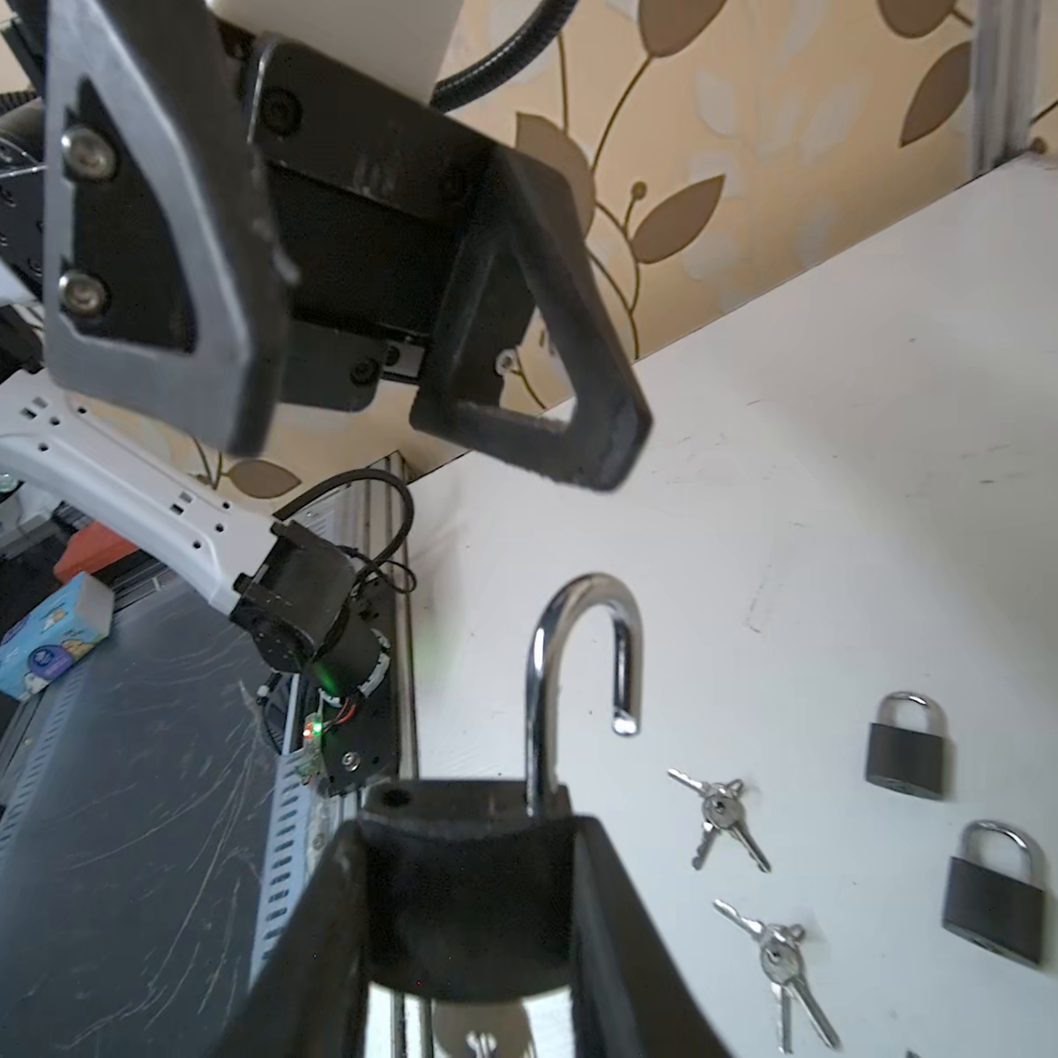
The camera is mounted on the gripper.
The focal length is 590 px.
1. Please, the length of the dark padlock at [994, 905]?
2 inches.
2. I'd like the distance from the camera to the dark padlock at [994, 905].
10 inches.
